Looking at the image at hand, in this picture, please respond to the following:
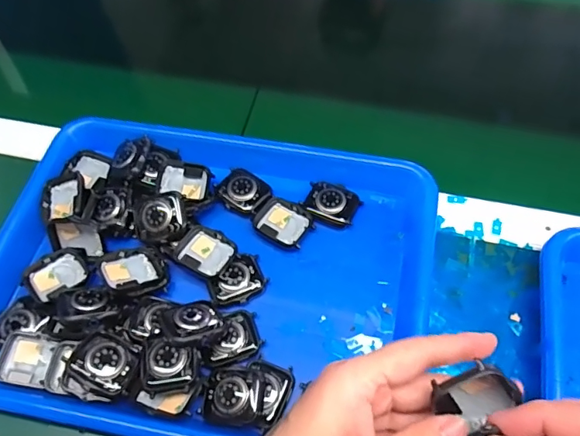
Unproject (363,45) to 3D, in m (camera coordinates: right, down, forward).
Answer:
(0.186, -0.426, 1.194)

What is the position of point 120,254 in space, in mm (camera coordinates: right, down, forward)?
(-132, 29, 357)

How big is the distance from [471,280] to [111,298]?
0.914 feet

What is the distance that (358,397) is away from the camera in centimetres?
20.3

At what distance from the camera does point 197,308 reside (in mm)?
322

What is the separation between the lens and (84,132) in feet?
1.383

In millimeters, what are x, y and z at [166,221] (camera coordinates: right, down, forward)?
(-97, 4, 363)

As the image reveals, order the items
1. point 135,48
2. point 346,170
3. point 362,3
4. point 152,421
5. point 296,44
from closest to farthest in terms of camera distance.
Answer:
point 152,421 < point 346,170 < point 362,3 < point 296,44 < point 135,48

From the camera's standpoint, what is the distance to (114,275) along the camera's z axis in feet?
1.138

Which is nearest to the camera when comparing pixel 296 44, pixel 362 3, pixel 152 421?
pixel 152 421

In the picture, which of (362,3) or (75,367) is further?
(362,3)

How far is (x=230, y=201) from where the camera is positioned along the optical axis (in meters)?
0.394

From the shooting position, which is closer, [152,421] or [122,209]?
[152,421]

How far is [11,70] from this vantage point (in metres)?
1.015

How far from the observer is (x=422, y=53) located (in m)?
1.162

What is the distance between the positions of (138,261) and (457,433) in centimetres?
26.2

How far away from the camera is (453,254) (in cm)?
37.1

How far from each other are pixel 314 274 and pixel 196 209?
110mm

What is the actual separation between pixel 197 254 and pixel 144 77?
2.119m

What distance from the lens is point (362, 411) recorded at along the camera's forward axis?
20.4 centimetres

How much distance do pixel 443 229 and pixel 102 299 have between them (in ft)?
0.904

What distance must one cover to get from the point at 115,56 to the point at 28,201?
2.034 meters

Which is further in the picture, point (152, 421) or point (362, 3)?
point (362, 3)
